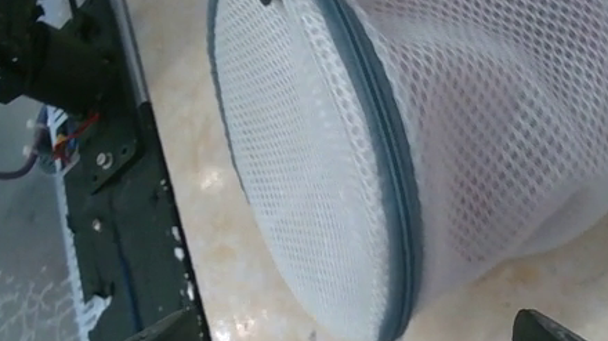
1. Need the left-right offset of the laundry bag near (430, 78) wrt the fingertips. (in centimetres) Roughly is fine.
Right: 2 cm
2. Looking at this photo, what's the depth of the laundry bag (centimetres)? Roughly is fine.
Approx. 18 cm
